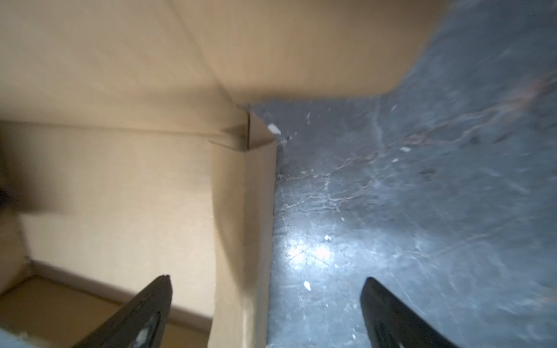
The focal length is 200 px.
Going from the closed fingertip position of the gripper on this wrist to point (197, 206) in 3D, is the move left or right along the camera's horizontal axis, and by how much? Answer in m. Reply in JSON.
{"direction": "left", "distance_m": 0.051}

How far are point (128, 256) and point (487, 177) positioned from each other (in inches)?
10.15

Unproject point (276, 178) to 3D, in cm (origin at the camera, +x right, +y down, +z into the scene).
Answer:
(0.6, 0.3, 12.9)

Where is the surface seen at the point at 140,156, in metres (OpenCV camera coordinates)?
(-0.097, -0.013, 0.151)

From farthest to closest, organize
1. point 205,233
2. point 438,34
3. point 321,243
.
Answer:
point 205,233 > point 321,243 > point 438,34

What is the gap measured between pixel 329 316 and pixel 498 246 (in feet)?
0.348

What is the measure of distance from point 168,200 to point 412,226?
0.167 m

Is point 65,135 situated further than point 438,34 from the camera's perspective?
Yes

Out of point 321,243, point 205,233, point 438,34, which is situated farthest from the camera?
point 205,233

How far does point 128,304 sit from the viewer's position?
0.074 metres

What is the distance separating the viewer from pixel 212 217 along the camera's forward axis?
0.479 ft

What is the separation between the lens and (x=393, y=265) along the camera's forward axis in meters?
0.121

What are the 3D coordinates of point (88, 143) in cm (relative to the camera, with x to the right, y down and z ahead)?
(-14.6, -2.4, 16.0)

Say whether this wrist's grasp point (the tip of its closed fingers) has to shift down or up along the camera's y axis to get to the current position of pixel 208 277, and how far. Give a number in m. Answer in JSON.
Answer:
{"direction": "down", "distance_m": 0.027}

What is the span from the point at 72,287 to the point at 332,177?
0.279 meters

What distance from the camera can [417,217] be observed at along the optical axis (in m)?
0.113

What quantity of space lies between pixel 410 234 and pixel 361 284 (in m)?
0.044

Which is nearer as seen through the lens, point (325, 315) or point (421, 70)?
point (421, 70)

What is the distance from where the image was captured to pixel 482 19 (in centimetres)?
9.0

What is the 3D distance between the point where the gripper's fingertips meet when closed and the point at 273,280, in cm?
5.6

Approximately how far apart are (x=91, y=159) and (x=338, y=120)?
0.638 feet

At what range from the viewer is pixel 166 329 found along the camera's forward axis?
0.549 feet

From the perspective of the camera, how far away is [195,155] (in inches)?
5.50

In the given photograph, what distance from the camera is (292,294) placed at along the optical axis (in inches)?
5.63

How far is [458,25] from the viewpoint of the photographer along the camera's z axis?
0.303 feet

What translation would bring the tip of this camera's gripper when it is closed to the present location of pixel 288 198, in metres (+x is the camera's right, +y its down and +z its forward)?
(0.016, -0.035, 0.035)

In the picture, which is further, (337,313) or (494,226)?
(337,313)
